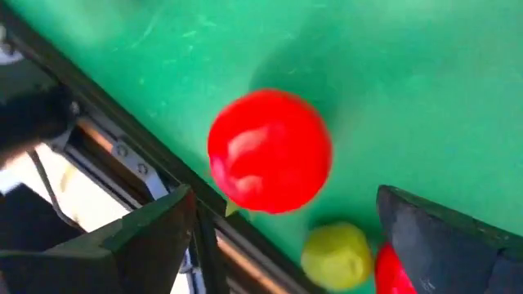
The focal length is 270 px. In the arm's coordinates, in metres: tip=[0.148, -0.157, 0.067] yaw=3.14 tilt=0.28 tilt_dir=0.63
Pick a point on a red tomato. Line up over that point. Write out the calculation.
Red tomato: at (270, 151)
Where the gripper would land: (293, 173)
Offset right in the image ≈ -0.011 m
Offset up in the image ≈ 0.010 m
Image right, in the arm's axes = (cos(yaw), sin(yaw)) = (cos(3.14), sin(3.14)) = (-1.000, 0.002)
Image up, in the arm's axes = (-sin(yaw), cos(yaw)) = (-0.002, -1.000)
Move = offset right × image right + offset up × image up = -0.011 × (-1.000, 0.002) + 0.010 × (-0.002, -1.000) = (0.011, -0.010) m
New position = tip + move = (0.148, -0.157) + (0.011, -0.010) = (0.159, -0.167) m
Distance to move = √(0.011² + (-0.010)²) = 0.015 m
Lined up before moving (within 0.02 m)? 0.015 < 0.02, so yes
